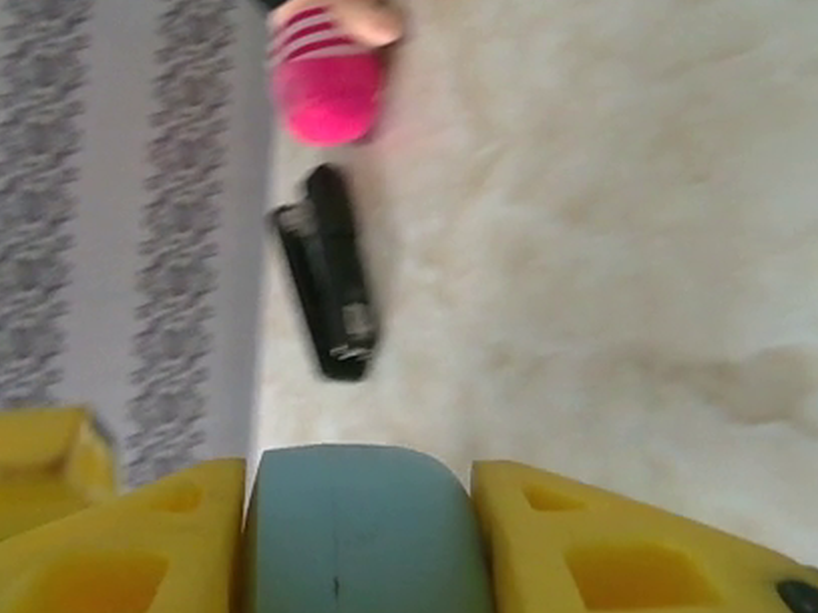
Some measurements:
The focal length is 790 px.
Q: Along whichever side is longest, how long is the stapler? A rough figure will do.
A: 0.15 metres
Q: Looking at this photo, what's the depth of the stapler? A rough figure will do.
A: 0.55 metres
